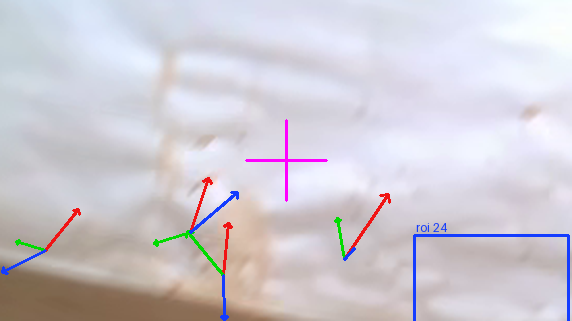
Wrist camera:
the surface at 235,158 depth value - 66.0 cm.
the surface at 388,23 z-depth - 61.5 cm.
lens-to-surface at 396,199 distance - 64.5 cm.
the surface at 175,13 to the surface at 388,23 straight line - 19.3 cm.
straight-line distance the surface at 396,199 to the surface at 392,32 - 15.8 cm.
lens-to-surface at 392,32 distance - 61.6 cm.
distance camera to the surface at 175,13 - 64.2 cm.
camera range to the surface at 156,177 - 67.4 cm.
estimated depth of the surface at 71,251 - 70.2 cm.
